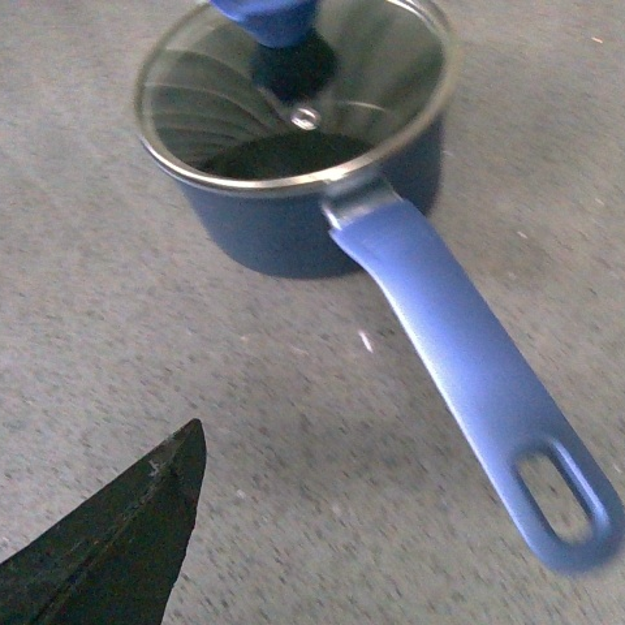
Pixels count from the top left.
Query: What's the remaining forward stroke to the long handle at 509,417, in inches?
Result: about 2 in
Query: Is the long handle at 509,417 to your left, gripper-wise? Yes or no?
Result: no
